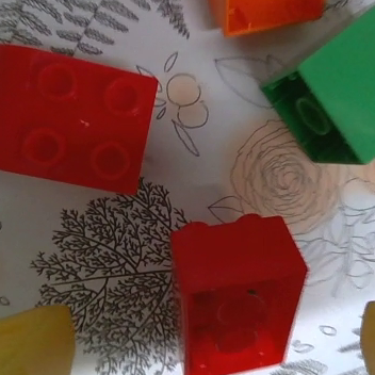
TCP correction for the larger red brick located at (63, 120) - 39 millimetres left and 38 millimetres up
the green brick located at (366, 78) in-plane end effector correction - 39 millimetres right and 46 millimetres up
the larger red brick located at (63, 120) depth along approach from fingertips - 29 millimetres
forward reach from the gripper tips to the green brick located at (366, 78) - 38 millimetres
